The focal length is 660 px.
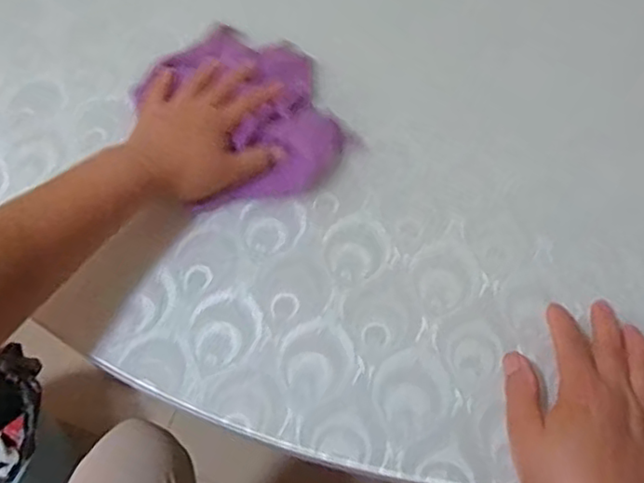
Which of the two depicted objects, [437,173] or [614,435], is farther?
[437,173]

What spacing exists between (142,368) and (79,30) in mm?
347

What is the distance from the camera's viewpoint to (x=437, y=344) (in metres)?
0.468

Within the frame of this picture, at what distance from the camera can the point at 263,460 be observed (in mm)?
1091

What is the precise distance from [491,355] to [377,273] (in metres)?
0.100

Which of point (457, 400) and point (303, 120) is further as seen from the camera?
point (303, 120)

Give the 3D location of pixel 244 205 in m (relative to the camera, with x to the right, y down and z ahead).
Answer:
(-0.062, -0.029, 0.516)

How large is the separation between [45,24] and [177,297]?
1.061 ft

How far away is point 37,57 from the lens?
597 millimetres

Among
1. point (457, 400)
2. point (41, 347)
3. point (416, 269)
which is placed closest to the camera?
point (457, 400)

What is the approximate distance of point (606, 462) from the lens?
0.388 metres

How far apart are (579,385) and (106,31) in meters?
0.505

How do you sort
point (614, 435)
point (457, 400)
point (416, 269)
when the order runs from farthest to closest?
point (416, 269) > point (457, 400) > point (614, 435)

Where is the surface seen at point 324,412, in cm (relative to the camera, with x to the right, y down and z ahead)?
(0.1, 11.4, 44.4)

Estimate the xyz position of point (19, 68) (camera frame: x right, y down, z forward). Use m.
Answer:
(-0.278, -0.159, 0.591)

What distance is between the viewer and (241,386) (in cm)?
45.0

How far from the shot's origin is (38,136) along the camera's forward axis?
1.842 feet

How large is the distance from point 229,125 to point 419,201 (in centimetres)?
16.3

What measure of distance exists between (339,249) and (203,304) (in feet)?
0.362

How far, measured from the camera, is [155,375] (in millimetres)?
448

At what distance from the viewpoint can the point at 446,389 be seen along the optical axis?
45.2cm

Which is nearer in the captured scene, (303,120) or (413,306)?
(413,306)

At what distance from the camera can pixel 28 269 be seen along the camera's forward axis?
405 mm
